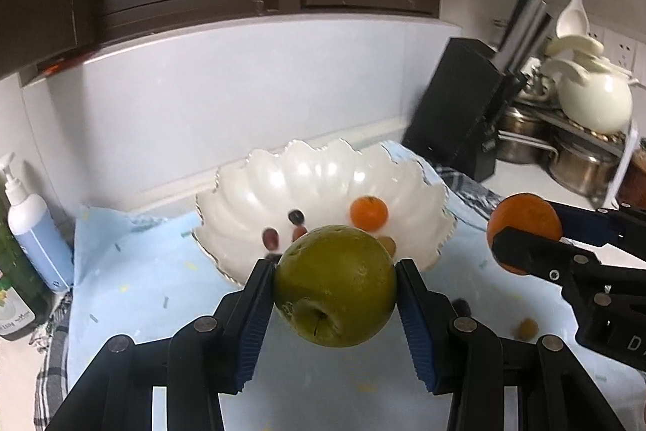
Q1. Would light from a torch held at the black knife block seen at <447, 130> have to travel left or right across the picture to reach the yellowish fruit seen at <336, 277>?
Options: left | right
A1. left

Q2. After a 180-degree roll of the camera about its lens axis, is the black knife block seen at <447, 130> pictured to the left or right of the yellowish fruit seen at <336, 277>?
Options: left | right
A2. left

